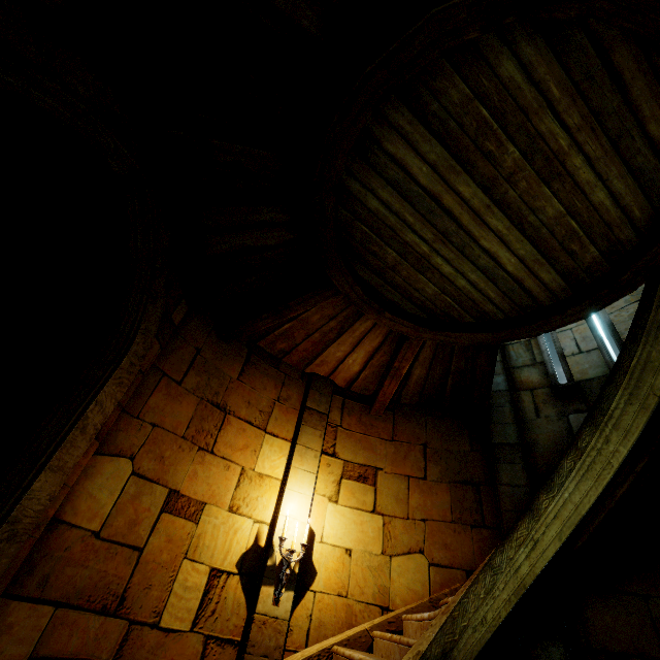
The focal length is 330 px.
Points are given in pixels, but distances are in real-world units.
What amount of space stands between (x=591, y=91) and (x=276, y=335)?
495 centimetres

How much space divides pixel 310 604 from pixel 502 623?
2730 mm

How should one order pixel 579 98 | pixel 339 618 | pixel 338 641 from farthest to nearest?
pixel 339 618, pixel 338 641, pixel 579 98

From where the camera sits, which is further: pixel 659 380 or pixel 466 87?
pixel 659 380

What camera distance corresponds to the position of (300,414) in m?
6.07

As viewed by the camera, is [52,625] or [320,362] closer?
[52,625]

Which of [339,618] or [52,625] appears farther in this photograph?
[339,618]

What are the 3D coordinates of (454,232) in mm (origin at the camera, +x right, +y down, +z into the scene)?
(1382, -1084, 3670)

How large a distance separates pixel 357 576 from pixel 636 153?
6.03 metres

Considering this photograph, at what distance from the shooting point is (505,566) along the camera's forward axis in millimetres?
2848

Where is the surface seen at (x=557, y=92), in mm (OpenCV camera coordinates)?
(1824, -1906, 2646)

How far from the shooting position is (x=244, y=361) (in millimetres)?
5922

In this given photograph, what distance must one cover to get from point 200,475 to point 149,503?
718 mm

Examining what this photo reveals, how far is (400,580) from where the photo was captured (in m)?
4.95

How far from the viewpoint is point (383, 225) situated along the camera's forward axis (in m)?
3.75

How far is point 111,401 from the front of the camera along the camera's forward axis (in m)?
3.77

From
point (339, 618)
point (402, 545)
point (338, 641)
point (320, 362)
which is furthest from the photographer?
point (320, 362)

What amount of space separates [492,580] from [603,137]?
3.88m

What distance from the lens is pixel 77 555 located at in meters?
3.38

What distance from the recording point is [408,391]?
658 cm

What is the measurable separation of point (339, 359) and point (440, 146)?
3938 millimetres

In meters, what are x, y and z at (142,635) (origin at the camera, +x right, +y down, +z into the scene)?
(-2.03, 3.32, 3.59)

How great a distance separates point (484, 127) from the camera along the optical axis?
290 cm
